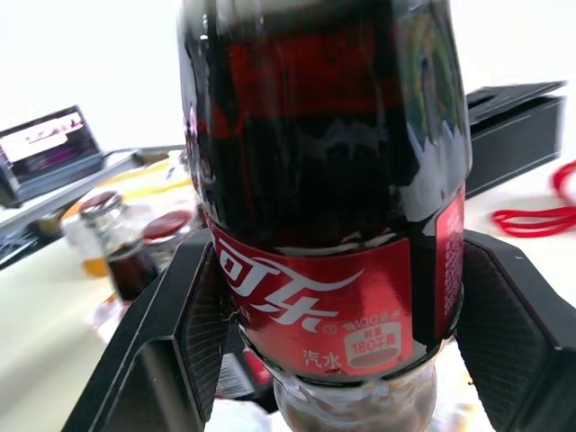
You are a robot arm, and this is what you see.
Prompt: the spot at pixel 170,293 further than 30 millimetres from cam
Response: Yes

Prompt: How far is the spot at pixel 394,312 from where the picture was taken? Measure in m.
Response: 0.060 metres

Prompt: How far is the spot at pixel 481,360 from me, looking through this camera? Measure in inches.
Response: 2.7 inches

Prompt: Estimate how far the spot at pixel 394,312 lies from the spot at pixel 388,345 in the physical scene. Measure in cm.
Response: 0.7 centimetres

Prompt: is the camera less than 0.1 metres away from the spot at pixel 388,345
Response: Yes

